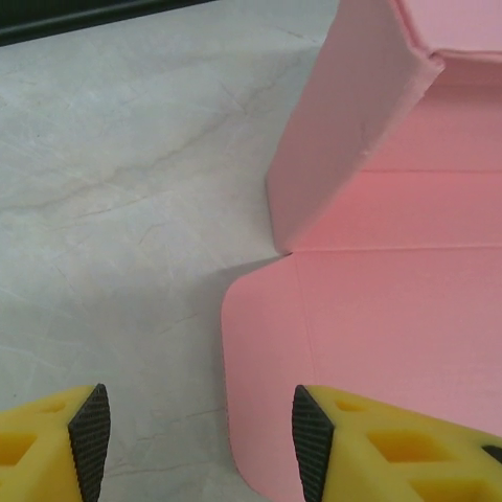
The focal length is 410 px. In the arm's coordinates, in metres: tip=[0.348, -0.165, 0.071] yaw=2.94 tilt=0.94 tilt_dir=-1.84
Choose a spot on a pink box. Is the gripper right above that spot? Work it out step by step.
Pink box: pixel (398, 302)
Spot straight below the gripper: (184, 428)
Offset right in the image ≈ 0.086 m
Offset up in the image ≈ 0.046 m
Image right, in the arm's axes = (cos(yaw), sin(yaw)) = (cos(2.94), sin(2.94)) = (-0.980, 0.200)
Image up, in the arm's axes = (-sin(yaw), cos(yaw)) = (-0.200, -0.980)
Move = offset right * image right + offset up * image up = 0.086 * (-0.980, 0.200) + 0.046 * (-0.200, -0.980) = (-0.093, -0.028) m
Target = tip + move = (0.348, -0.165) + (-0.093, -0.028) = (0.255, -0.193) m
Distance to move = sqrt((-0.093)^2 + (-0.028)^2) = 0.097 m
Lined up (within 0.02 m)? 0.097 >= 0.02, so no
